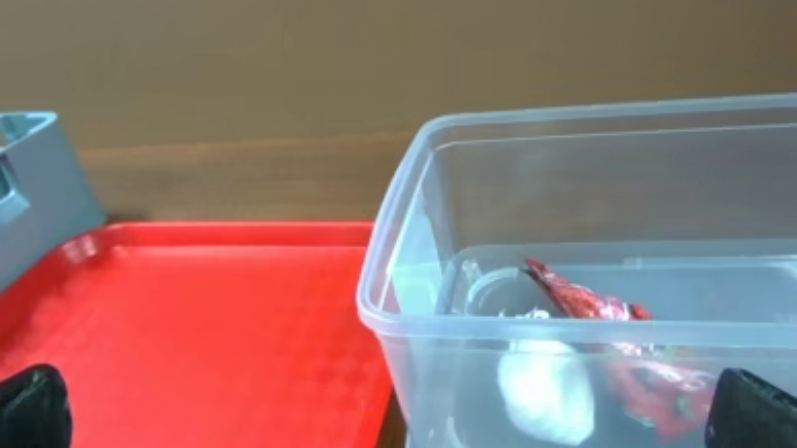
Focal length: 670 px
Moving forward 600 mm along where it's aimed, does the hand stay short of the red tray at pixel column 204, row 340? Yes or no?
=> no
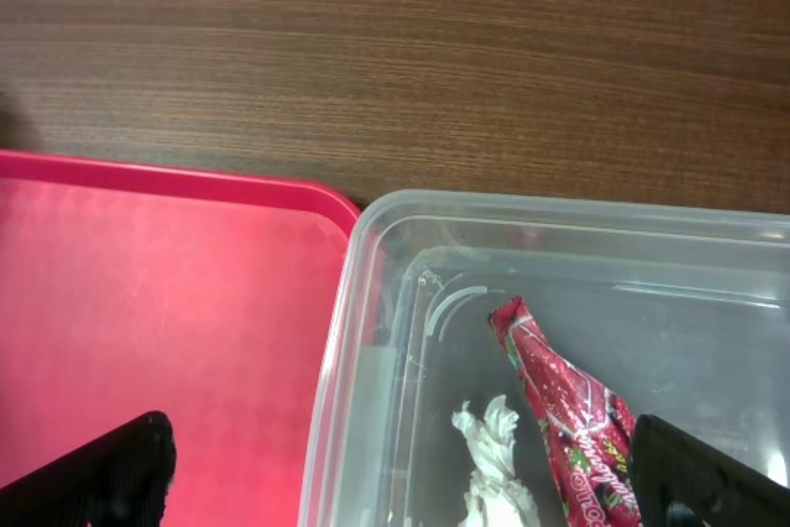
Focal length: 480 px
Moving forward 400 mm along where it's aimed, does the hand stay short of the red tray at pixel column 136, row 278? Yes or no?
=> no
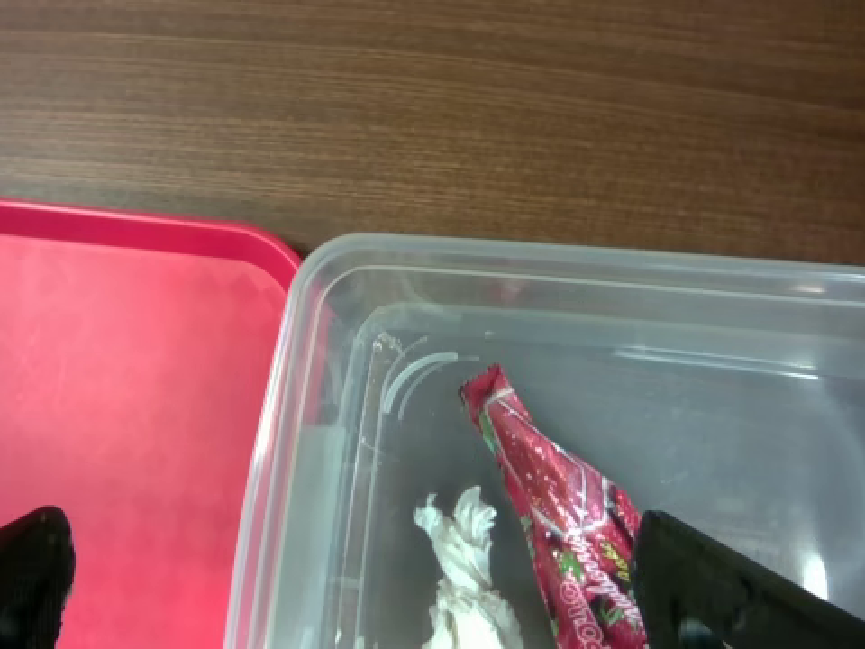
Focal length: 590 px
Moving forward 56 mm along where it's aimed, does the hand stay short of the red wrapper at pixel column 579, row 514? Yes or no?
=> yes
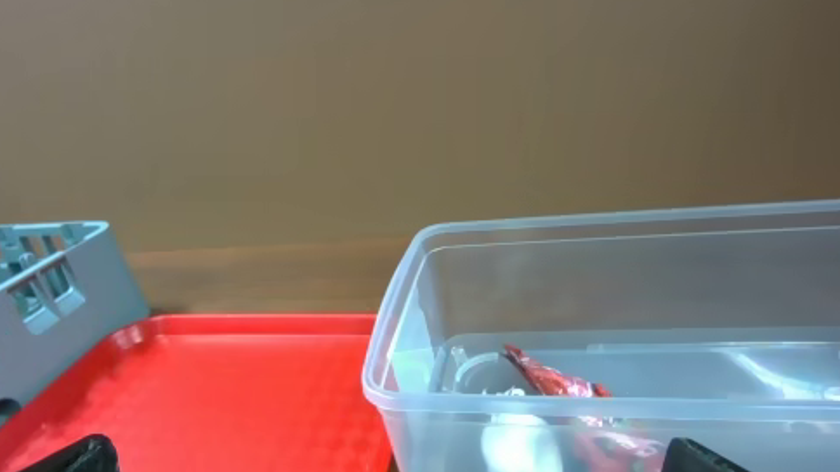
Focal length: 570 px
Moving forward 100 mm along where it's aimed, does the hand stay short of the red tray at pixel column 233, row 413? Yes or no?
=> yes
